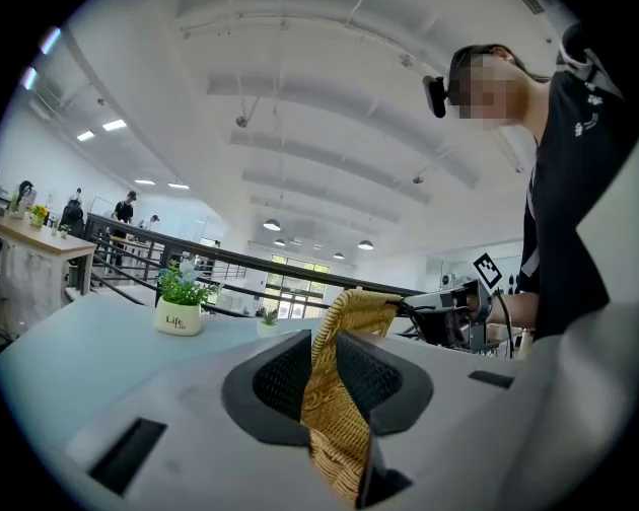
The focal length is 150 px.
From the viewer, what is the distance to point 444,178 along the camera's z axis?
8.800ft

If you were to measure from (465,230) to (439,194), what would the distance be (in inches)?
49.11

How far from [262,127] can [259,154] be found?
0.858m

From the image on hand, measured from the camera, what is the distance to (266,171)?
158.08 inches

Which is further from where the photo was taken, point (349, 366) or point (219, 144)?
point (219, 144)

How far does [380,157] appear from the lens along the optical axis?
2901 mm

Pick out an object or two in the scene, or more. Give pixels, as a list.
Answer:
- woven tan wicker box (346,312)

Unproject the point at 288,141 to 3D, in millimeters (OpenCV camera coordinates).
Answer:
(-706, -2569, 2969)

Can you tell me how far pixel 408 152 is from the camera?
252.0 centimetres

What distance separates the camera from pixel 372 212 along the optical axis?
479.5 cm

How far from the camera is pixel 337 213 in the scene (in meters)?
5.330

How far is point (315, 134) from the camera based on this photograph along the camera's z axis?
105.73 inches

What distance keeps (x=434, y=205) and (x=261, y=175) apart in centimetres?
519.1

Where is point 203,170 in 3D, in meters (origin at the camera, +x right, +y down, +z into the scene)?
(-2.482, -1.805, 2.596)

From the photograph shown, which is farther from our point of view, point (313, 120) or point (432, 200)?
point (432, 200)

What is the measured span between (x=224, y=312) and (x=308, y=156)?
3.554 metres

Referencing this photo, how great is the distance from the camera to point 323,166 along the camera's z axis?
3.561 metres

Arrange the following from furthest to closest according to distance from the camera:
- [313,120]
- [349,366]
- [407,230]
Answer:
1. [407,230]
2. [313,120]
3. [349,366]
